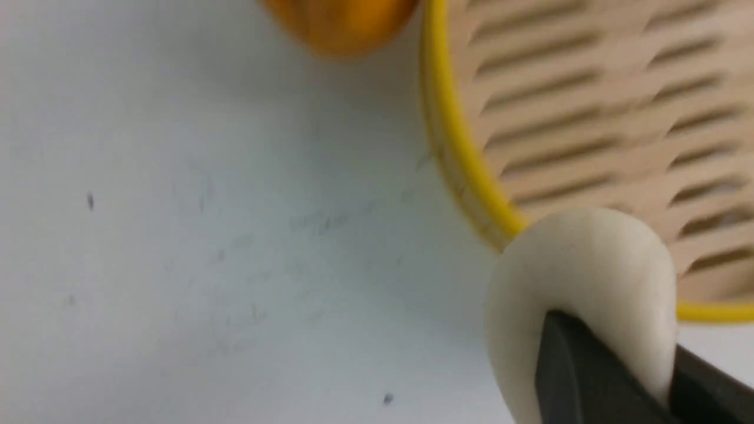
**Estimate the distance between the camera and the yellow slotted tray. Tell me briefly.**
Roughly 213 mm from the viewpoint.

